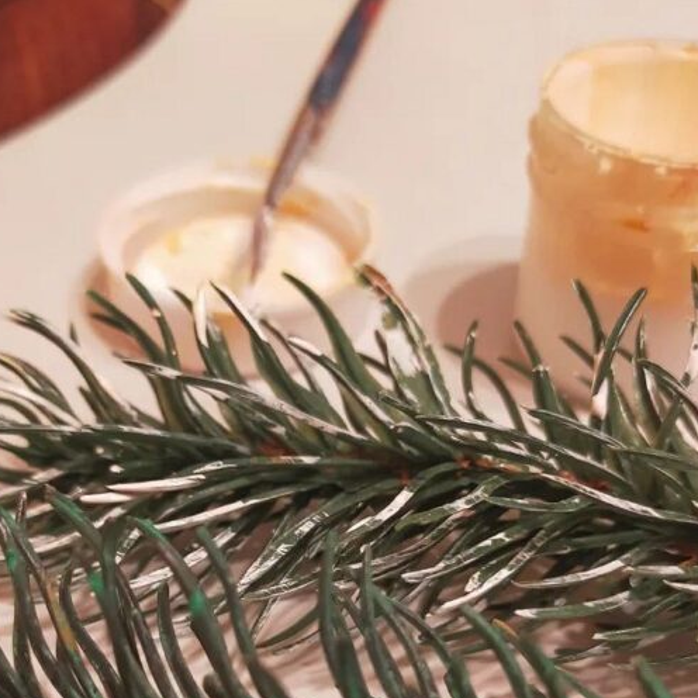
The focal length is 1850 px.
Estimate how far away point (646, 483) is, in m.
0.20
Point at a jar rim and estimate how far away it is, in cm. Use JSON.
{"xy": [687, 49], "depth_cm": 25.4}
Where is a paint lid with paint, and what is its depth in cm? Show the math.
Pixel: (217, 246)
Opposite edges: (99, 241), (366, 254)
Span in pixels = √((366 − 99)² + (254 − 241)²) = 267 px
Physical span ≈ 4.0 cm
Distance from the camera = focal length × physical span ÷ span in pixels = 1850 × 4.0 ÷ 267 = 27.7 cm
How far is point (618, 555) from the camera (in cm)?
20.3
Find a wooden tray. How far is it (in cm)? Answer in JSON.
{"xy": [10, 38], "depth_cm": 29.0}
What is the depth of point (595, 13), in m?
0.34
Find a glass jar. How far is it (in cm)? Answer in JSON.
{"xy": [663, 193], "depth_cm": 23.1}
